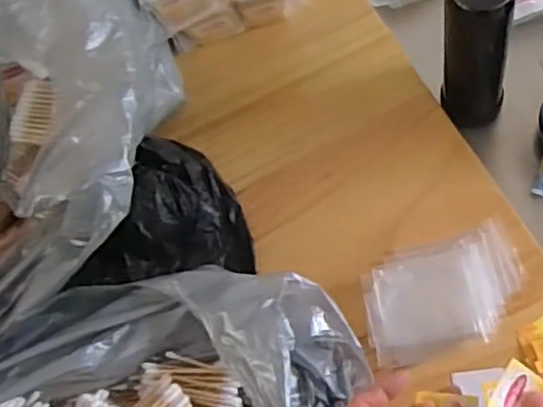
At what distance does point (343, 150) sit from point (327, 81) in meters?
0.088

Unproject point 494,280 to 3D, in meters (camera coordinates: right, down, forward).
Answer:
(0.195, 0.068, 0.545)

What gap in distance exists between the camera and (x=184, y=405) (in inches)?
20.10

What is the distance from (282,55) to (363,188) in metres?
0.189

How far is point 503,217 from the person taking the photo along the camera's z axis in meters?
0.577

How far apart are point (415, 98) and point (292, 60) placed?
0.148 m

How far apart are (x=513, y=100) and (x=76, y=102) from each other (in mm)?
445

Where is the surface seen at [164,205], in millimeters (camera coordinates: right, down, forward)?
(-87, 1, 608)

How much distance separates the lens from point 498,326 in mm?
527

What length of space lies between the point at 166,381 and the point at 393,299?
19.1 centimetres

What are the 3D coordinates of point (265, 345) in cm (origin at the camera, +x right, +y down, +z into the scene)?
(-0.1, 10.2, 48.8)

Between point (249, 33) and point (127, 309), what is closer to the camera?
point (127, 309)

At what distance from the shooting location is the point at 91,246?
22.14 inches

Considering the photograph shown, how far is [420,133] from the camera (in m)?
0.654

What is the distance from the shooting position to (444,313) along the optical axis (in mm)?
539

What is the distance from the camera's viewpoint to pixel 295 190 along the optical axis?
0.663 metres

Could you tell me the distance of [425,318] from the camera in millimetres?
544

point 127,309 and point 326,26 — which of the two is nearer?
point 127,309

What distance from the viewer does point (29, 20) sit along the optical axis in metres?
0.575

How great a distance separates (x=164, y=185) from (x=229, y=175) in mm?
83
